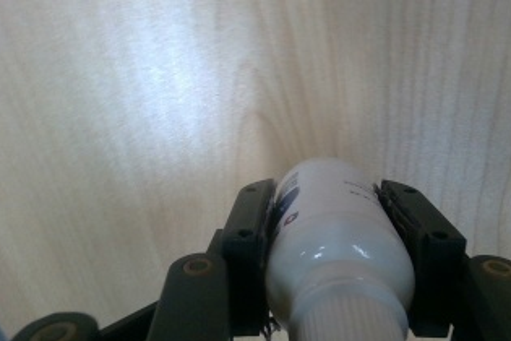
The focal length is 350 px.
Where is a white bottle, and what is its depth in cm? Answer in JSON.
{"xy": [341, 271], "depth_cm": 6.6}
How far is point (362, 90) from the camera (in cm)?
11.8
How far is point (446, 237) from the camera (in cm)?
7.4
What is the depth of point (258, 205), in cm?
8.9
